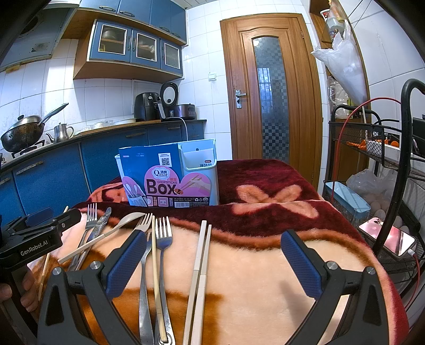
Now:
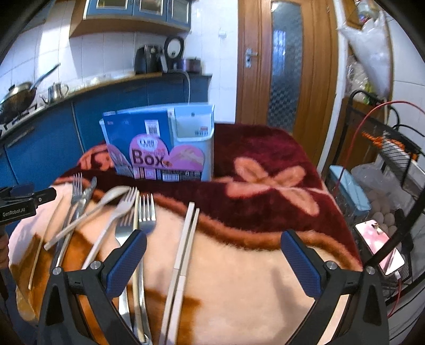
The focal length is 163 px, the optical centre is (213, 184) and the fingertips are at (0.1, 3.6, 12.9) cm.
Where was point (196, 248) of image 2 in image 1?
[212, 255]
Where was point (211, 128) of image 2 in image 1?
[214, 160]
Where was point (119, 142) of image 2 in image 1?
[134, 174]
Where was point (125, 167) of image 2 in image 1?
[139, 197]
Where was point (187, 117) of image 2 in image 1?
[192, 151]
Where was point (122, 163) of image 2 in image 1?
[137, 194]
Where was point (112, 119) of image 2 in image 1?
[127, 152]
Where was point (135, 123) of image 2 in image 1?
[149, 156]
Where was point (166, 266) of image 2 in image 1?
[186, 270]
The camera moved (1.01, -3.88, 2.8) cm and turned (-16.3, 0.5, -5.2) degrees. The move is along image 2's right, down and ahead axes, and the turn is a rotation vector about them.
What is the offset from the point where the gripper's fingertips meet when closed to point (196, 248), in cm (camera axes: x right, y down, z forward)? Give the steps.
Same point in image 1: (212, 255)
Lens distortion: small
Corrected for the turn = (212, 255) rotated by (16.3, -0.5, 5.2) degrees = (207, 204)
Disparity in y = 204 - 248 = -44 px
Pixels from centre = 204 - 184 = 20 px
Depth = (focal length × move down - pixels from centre × move ahead) / disparity = (163 × (-3.88) - 20 × 2.8) / (-44) = (-632.44 - 56) / (-44) = -688.44 / (-44) = 15.6 cm
Right of the camera ≈ -1.7 cm
Down from the camera ≈ 6.5 cm
Offset = (right, down, depth) - fingertips = (-1.7, 6.5, 15.6) - (0.1, 3.6, 12.9) = (-1.8, 2.9, 2.7) cm
Between the fingers? no
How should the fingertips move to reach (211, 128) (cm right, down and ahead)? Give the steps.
Same point in image 1: (214, 160)
Lens distortion: too large to triangulate
Depth ≈ 24.2 cm
Right of the camera ≈ -0.2 cm
Down from the camera ≈ -8.6 cm
Offset = (right, down, depth) - fingertips = (-0.2, -8.6, 24.2) - (0.1, 3.6, 12.9) = (-0.3, -12.2, 11.3) cm
Between the fingers? no
